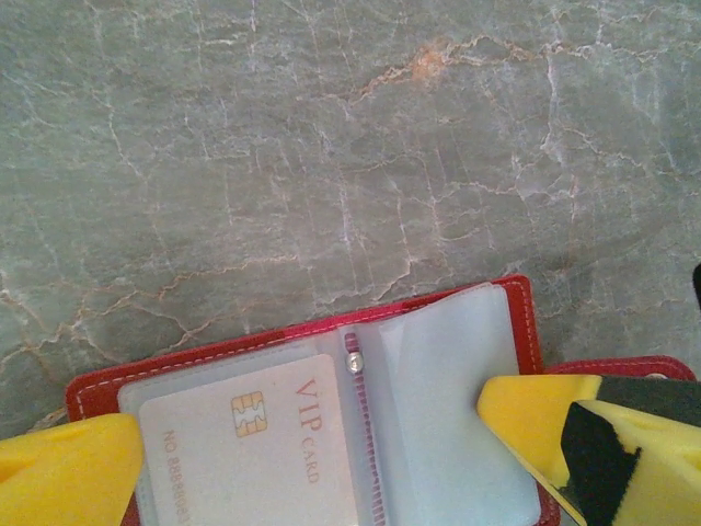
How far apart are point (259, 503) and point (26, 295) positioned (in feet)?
0.29

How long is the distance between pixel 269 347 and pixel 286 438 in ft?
0.10

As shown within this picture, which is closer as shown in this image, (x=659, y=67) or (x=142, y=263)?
(x=142, y=263)

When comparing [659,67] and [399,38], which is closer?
[399,38]

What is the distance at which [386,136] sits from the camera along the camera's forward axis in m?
0.15

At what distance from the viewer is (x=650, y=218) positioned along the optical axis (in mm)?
205

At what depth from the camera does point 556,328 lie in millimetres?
180

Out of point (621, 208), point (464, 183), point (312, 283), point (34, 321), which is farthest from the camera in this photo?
point (621, 208)

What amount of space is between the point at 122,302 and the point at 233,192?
0.144 ft

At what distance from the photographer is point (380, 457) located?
5.70 inches

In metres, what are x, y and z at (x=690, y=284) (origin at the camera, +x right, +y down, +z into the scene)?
(0.176, 0.010, 0.217)

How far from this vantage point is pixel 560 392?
13.0 cm

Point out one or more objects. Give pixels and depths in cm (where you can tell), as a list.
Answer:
- clear sleeve (449, 396)
- VIP card (257, 439): 13.0 cm
- open card holder (198, 357): 12.4 cm

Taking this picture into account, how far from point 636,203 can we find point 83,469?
232 mm

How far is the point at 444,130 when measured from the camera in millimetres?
159

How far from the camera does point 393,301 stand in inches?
5.90

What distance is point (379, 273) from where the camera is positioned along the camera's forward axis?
14.8cm

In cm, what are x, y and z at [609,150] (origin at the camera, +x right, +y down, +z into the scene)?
(12.0, -5.2, 19.4)
